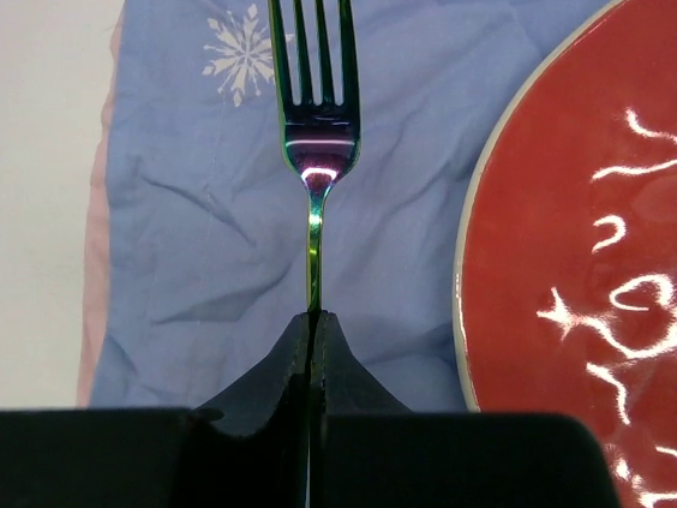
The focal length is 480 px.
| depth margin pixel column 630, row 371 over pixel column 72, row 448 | 116 mm |
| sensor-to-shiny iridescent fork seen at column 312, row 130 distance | 142 mm |
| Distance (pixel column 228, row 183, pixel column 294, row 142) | 68 mm |
